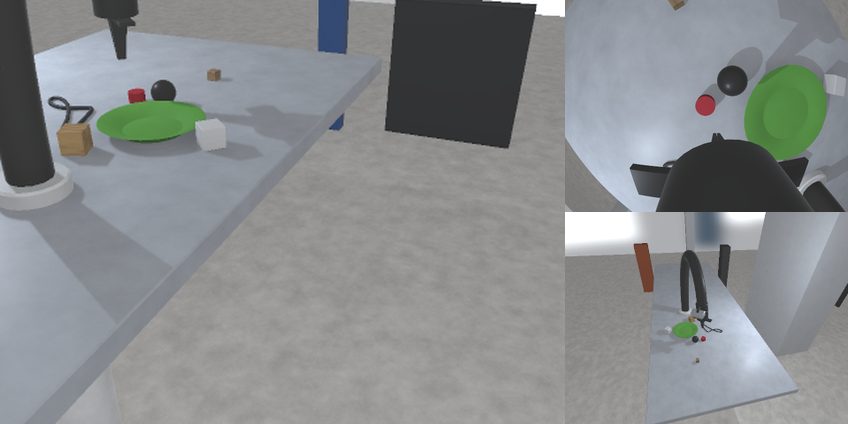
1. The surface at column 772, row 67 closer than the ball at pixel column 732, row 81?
no
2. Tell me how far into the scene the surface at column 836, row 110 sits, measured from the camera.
8.0 in
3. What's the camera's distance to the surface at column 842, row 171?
9.4 in
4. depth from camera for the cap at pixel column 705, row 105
7.5 in
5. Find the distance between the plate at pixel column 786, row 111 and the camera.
8.0 in
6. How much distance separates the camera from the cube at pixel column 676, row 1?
6.3 in
